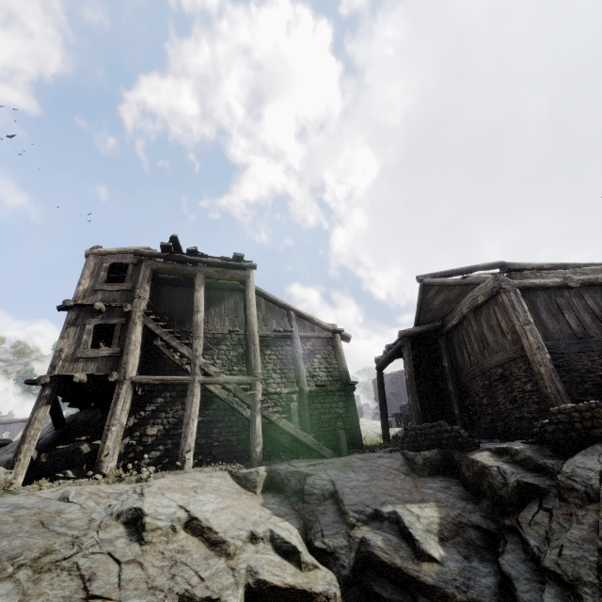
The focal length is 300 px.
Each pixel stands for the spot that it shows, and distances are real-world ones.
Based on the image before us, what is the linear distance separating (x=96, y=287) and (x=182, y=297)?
3798 millimetres

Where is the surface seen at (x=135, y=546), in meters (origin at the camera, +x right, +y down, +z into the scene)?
(-3.07, 4.55, 5.59)

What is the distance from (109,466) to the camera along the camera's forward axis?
927 centimetres

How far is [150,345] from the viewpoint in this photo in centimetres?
1360

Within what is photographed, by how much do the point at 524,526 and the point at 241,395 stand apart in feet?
28.8

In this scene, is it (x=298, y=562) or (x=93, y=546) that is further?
(x=298, y=562)

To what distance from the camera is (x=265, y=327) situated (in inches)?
620

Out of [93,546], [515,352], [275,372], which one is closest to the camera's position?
[93,546]

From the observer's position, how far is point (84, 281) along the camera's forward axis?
11969 millimetres

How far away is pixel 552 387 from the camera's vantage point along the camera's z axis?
9008 mm

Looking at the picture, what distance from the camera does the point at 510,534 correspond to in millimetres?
6453

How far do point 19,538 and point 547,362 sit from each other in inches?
521

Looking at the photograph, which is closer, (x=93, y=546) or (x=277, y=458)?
(x=93, y=546)

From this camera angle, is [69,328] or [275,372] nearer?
[69,328]

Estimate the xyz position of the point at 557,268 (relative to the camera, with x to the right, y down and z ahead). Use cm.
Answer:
(1178, -149, 1383)

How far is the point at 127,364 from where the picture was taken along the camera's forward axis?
35.5 ft

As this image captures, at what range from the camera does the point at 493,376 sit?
11594mm

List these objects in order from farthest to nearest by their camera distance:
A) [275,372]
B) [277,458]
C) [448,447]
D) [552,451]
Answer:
[275,372] > [277,458] > [448,447] > [552,451]

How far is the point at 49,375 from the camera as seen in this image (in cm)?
991

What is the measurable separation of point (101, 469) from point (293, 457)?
6.21 meters

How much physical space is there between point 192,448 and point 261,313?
7.43m

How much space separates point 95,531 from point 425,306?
53.1ft

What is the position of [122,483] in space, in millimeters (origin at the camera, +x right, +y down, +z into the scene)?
(-4731, 4855, 7988)
